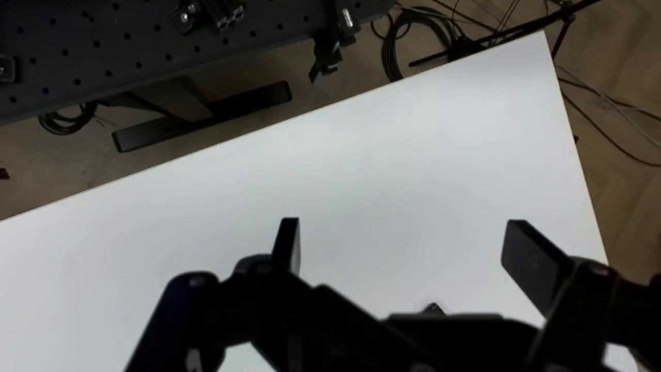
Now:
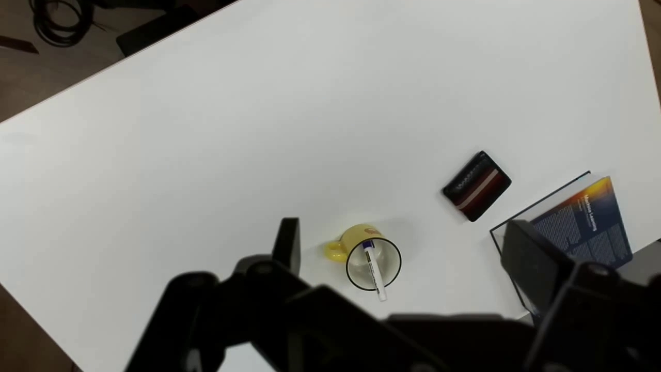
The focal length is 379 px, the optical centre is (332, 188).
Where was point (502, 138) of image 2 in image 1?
[456, 289]
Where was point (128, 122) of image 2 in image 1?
[84, 249]
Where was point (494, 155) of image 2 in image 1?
[449, 305]
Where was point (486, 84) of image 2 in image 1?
[441, 237]
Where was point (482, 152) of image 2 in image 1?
[434, 303]
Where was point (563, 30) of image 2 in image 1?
[514, 193]
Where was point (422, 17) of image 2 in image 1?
[382, 173]
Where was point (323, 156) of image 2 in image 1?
hidden
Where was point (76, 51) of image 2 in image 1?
[72, 139]
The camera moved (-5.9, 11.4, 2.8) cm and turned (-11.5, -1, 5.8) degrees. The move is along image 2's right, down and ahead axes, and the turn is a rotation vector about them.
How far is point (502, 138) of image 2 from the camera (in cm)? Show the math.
In image 1: (456, 289)
Lens distortion: small
With the camera's turn undone = (456, 289) rotated by (11.5, 1, -5.8) degrees = (465, 198)
Disparity in y = 198 − 138 = 60 px
Pixels from centre = 198 − 188 = 10 px
Depth = (focal length × move down − pixels from centre × move ahead) ÷ disparity = (379 × 11.4 − 10 × 2.8) ÷ 60 = (4320.6 − 28) ÷ 60 = 4292.6 ÷ 60 = 71.5 cm
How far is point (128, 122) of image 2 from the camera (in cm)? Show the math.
In image 1: (84, 249)
Lens distortion: small
With the camera's turn undone = (84, 249) rotated by (11.5, 1, -5.8) degrees = (101, 196)
Disparity in y = 196 − 122 = 74 px
Pixels from centre = 196 − 188 = 8 px
Depth = (focal length × move down − pixels from centre × move ahead) ÷ disparity = (379 × 11.4 − 8 × 2.8) ÷ 74 = (4320.6 − 22.4) ÷ 74 = 4298.2 ÷ 74 = 58.1 cm
